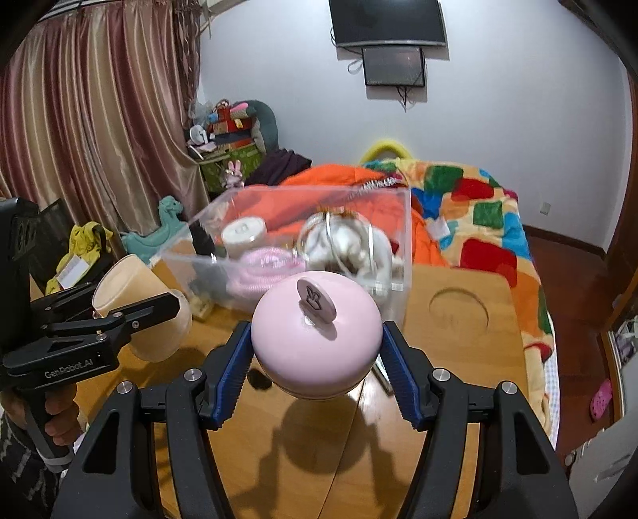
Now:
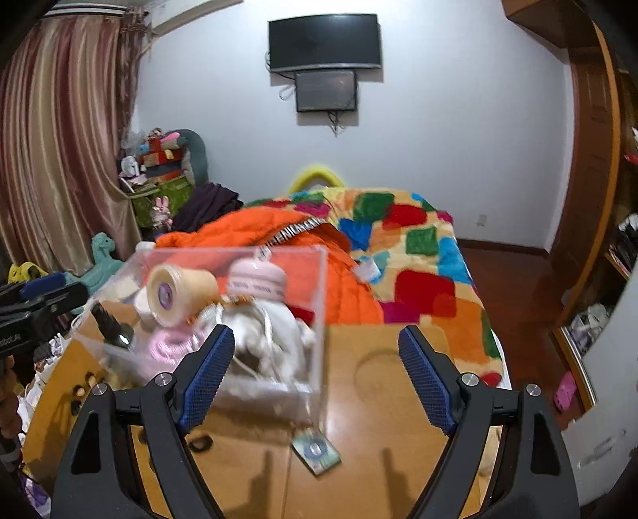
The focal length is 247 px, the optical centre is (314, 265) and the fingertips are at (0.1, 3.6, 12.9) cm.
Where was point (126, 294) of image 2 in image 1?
[215, 225]
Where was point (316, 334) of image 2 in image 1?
[403, 259]
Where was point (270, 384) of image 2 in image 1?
[369, 282]
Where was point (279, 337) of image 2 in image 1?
[375, 252]
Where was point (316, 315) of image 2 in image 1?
[402, 245]
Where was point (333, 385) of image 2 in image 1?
[411, 309]
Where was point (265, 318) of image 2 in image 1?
[368, 231]
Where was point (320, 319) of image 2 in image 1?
[407, 247]
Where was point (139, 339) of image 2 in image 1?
[231, 258]
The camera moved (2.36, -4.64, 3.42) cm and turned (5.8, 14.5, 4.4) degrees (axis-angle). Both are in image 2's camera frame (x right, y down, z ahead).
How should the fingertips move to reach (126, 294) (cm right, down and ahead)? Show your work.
In image 1: (215, 225)
Lens distortion: too large to triangulate
Depth by eye ≈ 24.7 cm
Right of the camera ≈ -24.0 cm
Down from the camera ≈ 3.7 cm
From the fingertips = (right, down, depth) − fingertips = (-24.0, 3.7, 24.7) − (0.1, 3.6, 12.9) = (-24.1, 0.1, 11.8) cm
Would closing now pinch that exact spot? no
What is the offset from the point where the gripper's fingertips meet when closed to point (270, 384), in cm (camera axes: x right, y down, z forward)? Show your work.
In image 1: (369, 282)
Lens distortion: too large to triangulate
Depth by eye ≈ 13.5 cm
Right of the camera ≈ -2.6 cm
Down from the camera ≈ 7.2 cm
From the fingertips = (right, down, depth) − fingertips = (-2.6, 7.2, 13.5) − (0.1, 3.6, 12.9) = (-2.7, 3.6, 0.6) cm
Would closing now pinch that exact spot? no
